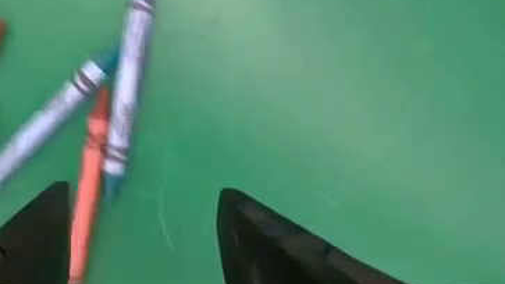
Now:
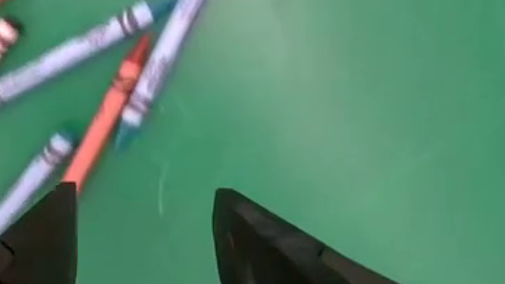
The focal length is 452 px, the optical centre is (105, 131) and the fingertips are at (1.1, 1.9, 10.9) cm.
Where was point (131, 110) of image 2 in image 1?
[111, 161]
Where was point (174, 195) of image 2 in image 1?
[177, 228]
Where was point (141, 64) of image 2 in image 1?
[106, 117]
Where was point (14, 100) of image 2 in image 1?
[4, 185]
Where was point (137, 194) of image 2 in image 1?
[141, 238]
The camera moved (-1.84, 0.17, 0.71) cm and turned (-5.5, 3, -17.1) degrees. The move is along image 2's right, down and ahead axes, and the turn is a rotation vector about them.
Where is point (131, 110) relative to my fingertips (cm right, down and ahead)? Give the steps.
Match in image 1: (111, 161)
Lens distortion: small
Without the rotation = (111, 161) rotated by (5.5, -3, 17.1) degrees = (85, 115)
Shift in x = 85 - 131 = -46 px
Pixels from centre = 85 - 105 = -20 px
Depth = (focal length * move right - pixels from centre * move ahead) / shift = (452 * (-1.84) - (-20) * 0.71) / (-46) = (-831.68 - (-14.2)) / (-46) = -817.48 / (-46) = 17.8 cm
Right of the camera = (x - centre x) * depth / focal length = (131 - 105) * 17.8 / 452 = 1.0 cm
Down from the camera = (y - centre y) * depth / focal length = (110 - 131) * 17.8 / 452 = -0.8 cm
From the fingertips = (right, down, depth) - fingertips = (1.0, -0.8, 17.8) - (1.1, 1.9, 10.9) = (-0.1, -2.7, 6.9) cm
Between the fingers? no
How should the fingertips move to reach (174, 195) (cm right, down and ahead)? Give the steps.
Match in image 1: (177, 228)
Lens distortion: small
Without the rotation = (177, 228) rotated by (5.5, -3, 17.1) degrees = (128, 197)
Shift in x = 128 - 174 = -46 px
Pixels from centre = 128 - 105 = 23 px
Depth = (focal length * move right - pixels from centre * move ahead) / shift = (452 * (-1.84) - 23 * 0.71) / (-46) = (-831.68 - 16.33) / (-46) = -848.01 / (-46) = 18.4 cm
Right of the camera = (x - centre x) * depth / focal length = (174 - 105) * 18.4 / 452 = 2.8 cm
Down from the camera = (y - centre y) * depth / focal length = (195 - 131) * 18.4 / 452 = 2.6 cm
From the fingertips = (right, down, depth) - fingertips = (2.8, 2.6, 18.4) - (1.1, 1.9, 10.9) = (1.7, 0.7, 7.5) cm
Between the fingers? no
